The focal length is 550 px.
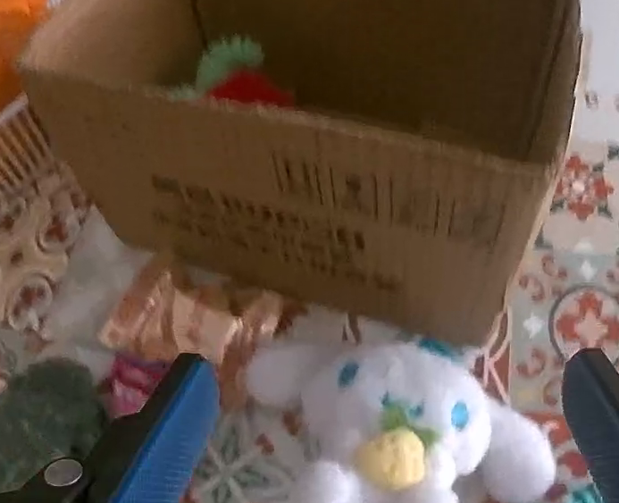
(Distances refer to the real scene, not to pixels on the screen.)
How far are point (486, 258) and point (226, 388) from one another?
14.7 cm

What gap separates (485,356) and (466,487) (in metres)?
0.07

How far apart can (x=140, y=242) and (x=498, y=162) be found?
0.23 m

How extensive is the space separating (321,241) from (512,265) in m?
0.08

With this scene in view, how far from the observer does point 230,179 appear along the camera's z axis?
0.21 m

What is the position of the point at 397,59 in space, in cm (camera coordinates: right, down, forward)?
(5.0, -11.2, 30.6)

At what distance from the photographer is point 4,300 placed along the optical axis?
33.1 cm

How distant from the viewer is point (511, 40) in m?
0.26

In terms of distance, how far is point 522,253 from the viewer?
187mm

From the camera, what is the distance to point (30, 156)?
14.16 inches

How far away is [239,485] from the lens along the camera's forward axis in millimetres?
259

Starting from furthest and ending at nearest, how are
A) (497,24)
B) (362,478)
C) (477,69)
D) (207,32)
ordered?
(207,32) → (477,69) → (497,24) → (362,478)

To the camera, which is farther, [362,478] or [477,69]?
[477,69]

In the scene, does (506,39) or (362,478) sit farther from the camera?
(506,39)

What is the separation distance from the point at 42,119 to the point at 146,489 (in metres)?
0.21

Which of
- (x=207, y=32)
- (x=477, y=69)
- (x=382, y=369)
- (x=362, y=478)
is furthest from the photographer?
(x=207, y=32)

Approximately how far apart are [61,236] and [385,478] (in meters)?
0.27

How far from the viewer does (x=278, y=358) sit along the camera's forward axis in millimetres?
252

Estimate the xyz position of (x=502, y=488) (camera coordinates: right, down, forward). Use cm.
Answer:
(8.4, 11.0, 22.4)

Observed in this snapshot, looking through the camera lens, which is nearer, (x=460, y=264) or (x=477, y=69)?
(x=460, y=264)

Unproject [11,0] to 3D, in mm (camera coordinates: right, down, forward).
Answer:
(-232, -180, 340)

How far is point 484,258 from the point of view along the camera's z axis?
0.19 metres

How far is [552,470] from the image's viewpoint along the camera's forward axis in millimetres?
219
